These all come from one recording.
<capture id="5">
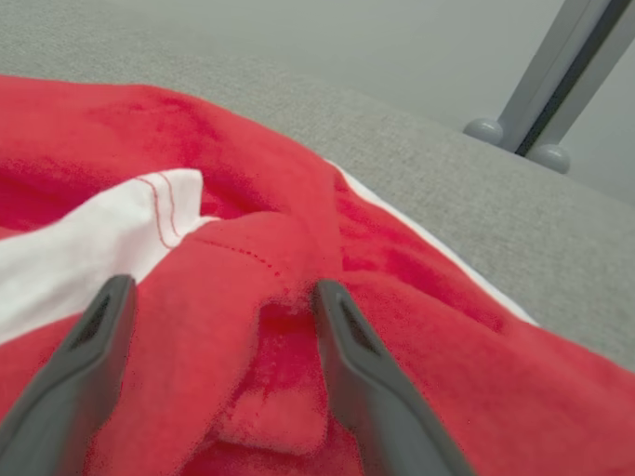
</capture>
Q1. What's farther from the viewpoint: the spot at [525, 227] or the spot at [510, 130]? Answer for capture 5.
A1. spot at [510, 130]

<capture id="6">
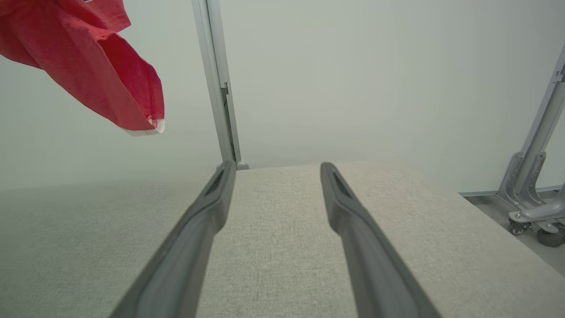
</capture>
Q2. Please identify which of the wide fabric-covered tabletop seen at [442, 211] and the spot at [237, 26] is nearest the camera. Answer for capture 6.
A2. wide fabric-covered tabletop seen at [442, 211]

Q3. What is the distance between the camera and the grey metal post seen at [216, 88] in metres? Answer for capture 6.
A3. 0.632

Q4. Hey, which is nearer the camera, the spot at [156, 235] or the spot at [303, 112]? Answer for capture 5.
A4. spot at [156, 235]

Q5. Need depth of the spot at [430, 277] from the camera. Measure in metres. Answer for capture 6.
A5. 0.206

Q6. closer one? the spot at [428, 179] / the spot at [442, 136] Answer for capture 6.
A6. spot at [428, 179]

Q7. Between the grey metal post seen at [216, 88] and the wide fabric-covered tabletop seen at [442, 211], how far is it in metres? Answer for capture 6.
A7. 0.599

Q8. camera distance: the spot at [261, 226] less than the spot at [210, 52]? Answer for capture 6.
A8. Yep

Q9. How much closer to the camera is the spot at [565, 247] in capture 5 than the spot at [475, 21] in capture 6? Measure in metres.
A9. 0.323

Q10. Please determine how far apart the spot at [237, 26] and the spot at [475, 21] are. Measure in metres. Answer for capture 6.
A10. 0.635

